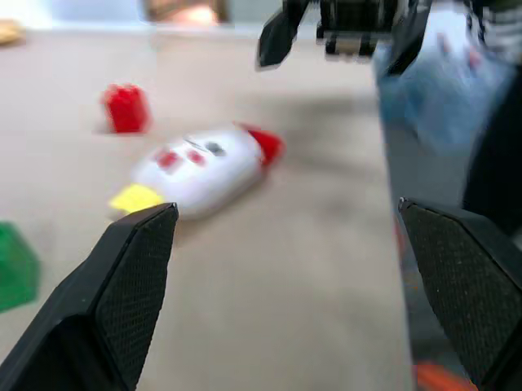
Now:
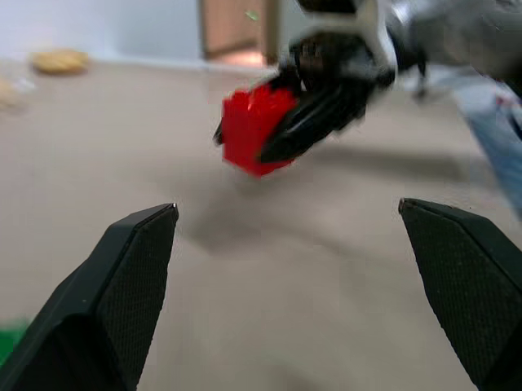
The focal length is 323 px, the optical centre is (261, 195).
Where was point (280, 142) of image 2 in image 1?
moved
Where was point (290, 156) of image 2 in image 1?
moved
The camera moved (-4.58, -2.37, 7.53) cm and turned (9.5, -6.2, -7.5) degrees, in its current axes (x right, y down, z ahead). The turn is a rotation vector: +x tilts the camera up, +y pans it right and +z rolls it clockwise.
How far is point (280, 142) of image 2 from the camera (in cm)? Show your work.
In image 1: it moved, so can't triangulate
Estimated depth ≈ 18.5 cm
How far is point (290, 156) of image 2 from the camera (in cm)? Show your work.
In image 1: it moved, so can't triangulate
Estimated depth ≈ 19.2 cm
